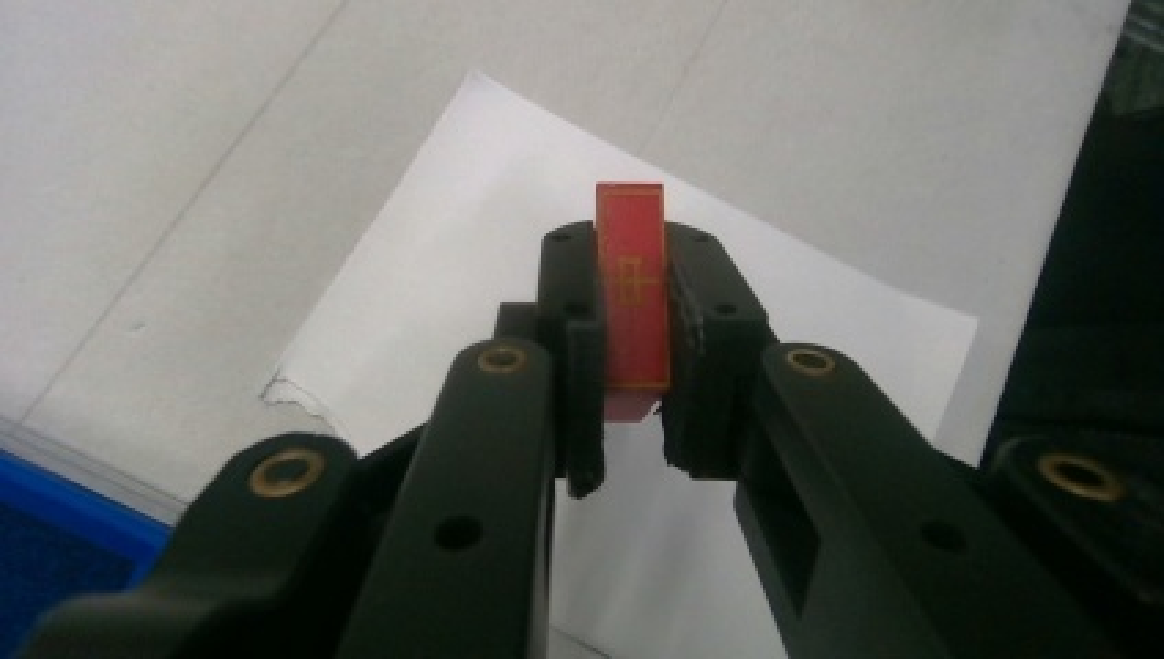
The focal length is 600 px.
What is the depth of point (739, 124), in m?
0.16
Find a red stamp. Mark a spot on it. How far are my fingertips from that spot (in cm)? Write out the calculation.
Where the fingertips would meet: pixel (608, 303), depth ≈ 10.8 cm
Red stamp: pixel (632, 295), depth ≈ 10.3 cm
Forward = object depth − fingertip depth = 10.3 − 10.8 = -0.5 cm
Right of the fingertips ≈ 0.4 cm
Down from the fingertips ≈ -0.1 cm
Total distance = √(forward² + right² + down²) = √((-0.5)² + 0.4² + (-0.1)²) = 0.6 cm
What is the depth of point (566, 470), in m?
0.09
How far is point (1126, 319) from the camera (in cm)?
18.0
